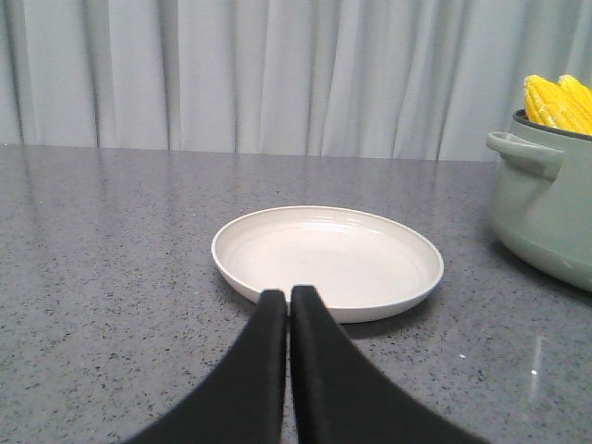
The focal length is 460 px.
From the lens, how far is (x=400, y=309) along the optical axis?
325 millimetres

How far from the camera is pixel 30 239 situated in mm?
455

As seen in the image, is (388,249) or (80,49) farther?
(80,49)

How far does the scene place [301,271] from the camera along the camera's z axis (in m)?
0.397

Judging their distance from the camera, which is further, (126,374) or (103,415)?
(126,374)

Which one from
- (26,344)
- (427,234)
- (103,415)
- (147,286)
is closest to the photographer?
(103,415)

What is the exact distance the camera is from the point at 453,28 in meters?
0.771

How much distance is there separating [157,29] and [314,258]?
0.521m

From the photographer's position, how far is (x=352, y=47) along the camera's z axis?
2.482ft

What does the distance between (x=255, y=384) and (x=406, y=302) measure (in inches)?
10.43

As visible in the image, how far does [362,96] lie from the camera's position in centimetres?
80.4

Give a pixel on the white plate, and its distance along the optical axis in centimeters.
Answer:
(328,254), 42.7 centimeters

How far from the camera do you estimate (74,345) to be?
30.6 cm

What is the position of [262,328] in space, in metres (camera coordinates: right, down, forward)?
(-0.005, 0.026, 0.093)

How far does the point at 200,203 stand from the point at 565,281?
390 millimetres

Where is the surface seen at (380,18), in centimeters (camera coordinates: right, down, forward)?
(15.7, -30.4, 76.3)

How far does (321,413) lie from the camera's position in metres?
0.065

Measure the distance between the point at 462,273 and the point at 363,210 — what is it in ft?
0.558
